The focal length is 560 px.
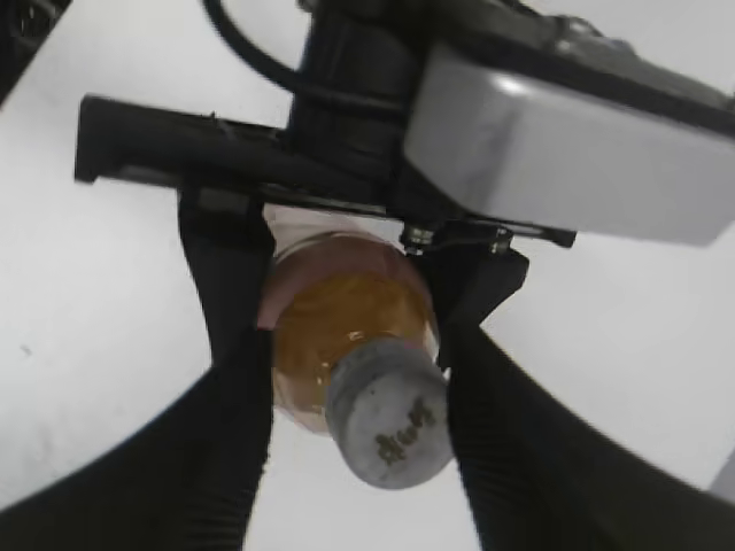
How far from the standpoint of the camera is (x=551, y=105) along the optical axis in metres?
0.08

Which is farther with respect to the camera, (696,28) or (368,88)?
(696,28)

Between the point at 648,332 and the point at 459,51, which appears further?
the point at 648,332

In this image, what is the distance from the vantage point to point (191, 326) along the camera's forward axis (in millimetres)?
323

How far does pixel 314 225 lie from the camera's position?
0.18 m

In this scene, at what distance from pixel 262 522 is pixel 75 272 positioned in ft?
0.63

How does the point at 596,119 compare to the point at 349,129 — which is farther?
the point at 349,129

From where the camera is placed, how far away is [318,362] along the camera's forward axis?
14.1cm

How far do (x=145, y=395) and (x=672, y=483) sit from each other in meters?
0.31

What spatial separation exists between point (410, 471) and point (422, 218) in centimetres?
6.0

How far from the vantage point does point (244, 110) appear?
30.6 centimetres

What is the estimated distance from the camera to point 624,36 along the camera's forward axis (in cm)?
35.2

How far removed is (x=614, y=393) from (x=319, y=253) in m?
0.33

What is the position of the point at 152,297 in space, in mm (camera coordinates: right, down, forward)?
(-121, 24, 314)

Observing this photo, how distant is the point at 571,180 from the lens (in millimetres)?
90

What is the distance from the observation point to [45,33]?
270 millimetres

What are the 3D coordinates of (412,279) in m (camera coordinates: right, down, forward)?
(0.013, 0.007, 0.167)
